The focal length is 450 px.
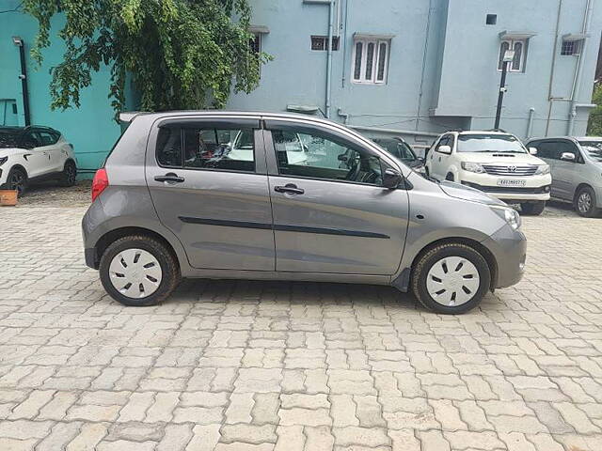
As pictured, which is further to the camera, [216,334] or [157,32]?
[157,32]

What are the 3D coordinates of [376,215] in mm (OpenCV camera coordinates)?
(644, -84, 3812)

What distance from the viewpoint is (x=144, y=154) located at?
392cm

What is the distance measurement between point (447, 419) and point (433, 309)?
1.52m

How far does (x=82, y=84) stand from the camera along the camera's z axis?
1041cm

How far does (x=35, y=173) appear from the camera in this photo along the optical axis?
33.5ft

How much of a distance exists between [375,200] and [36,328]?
298 cm

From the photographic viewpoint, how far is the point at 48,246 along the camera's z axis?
6.11 meters

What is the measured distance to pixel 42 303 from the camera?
4.15 m

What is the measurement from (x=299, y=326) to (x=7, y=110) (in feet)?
42.3

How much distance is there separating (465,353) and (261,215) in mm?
1944

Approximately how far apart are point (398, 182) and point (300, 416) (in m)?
2.06

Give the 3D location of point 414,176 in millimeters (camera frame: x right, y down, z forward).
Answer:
(991, -432, 3918)

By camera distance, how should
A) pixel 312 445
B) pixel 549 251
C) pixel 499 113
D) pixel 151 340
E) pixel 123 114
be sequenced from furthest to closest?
pixel 499 113 > pixel 549 251 > pixel 123 114 > pixel 151 340 > pixel 312 445

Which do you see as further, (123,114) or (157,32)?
(157,32)

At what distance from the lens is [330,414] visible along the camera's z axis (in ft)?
8.52

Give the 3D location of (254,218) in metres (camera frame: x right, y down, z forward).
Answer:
(-0.40, -0.06, 3.87)

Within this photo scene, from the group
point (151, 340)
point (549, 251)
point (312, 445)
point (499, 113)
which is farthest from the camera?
point (499, 113)

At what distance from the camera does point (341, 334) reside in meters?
3.60

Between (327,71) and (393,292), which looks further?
(327,71)

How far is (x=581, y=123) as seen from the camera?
579 inches

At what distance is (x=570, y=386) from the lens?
2.92 metres

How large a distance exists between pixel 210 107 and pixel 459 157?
22.3ft
